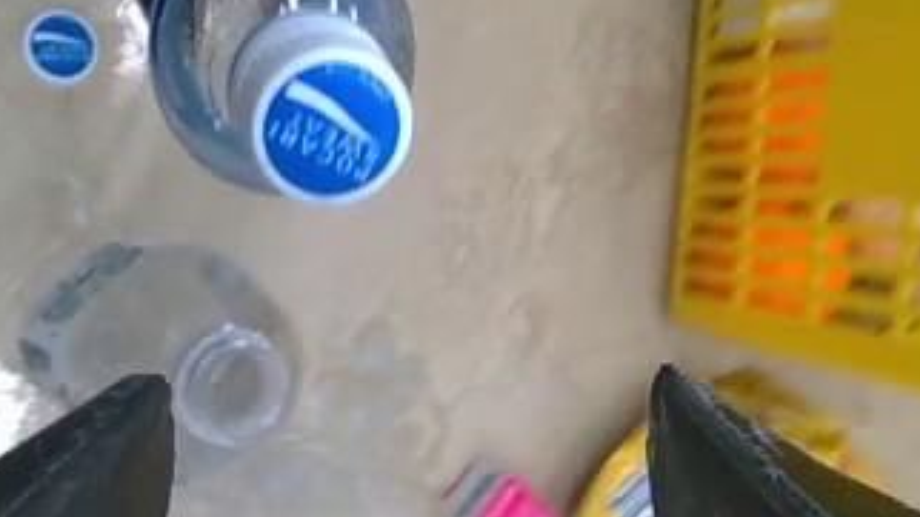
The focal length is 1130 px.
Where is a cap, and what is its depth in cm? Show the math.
Pixel: (321, 104)
Edge pixels: (278, 18), (366, 195)
Apparent size = √((366 - 278)² + (195 - 18)²) = 198 px
Physical size ≈ 3.6 cm
Depth = focal length · physical size / apparent size = 1130 · 3.6 / 198 = 20.5 cm
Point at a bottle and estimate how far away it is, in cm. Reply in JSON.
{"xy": [284, 24], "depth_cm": 20.8}
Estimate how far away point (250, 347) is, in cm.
29.9
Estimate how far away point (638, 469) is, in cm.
56.5
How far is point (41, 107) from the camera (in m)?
0.449
